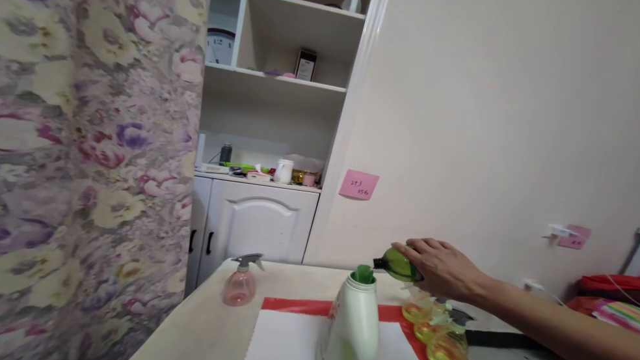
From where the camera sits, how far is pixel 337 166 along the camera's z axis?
83.5cm

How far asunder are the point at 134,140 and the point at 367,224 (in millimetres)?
824

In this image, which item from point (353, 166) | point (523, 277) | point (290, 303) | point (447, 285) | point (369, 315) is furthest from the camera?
point (523, 277)

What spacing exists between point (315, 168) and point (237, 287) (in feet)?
2.431

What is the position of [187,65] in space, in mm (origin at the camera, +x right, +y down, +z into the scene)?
(-259, -296, 458)

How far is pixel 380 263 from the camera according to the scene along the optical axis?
14.81 inches

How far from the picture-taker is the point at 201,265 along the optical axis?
87.6 centimetres

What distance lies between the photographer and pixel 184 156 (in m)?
0.484

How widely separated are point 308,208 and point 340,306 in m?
0.511

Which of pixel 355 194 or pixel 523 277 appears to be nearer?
pixel 355 194

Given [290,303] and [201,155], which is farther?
[201,155]

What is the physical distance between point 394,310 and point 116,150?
91.5 centimetres

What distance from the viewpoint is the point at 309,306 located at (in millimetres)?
590

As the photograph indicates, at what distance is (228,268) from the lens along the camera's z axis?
744mm

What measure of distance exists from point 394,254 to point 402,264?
0.085ft

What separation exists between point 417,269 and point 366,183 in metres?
0.572

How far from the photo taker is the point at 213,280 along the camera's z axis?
64.8 cm

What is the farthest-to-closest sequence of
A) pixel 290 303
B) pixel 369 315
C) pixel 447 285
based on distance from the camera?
1. pixel 290 303
2. pixel 369 315
3. pixel 447 285

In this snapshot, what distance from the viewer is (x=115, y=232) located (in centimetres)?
46.1

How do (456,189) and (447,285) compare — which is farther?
(456,189)

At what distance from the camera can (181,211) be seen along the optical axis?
50.4 centimetres

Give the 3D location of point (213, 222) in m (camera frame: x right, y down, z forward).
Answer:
(-0.432, 0.229, 0.855)

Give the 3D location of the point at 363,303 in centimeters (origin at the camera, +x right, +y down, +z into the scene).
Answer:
(8.1, 30.3, 36.0)
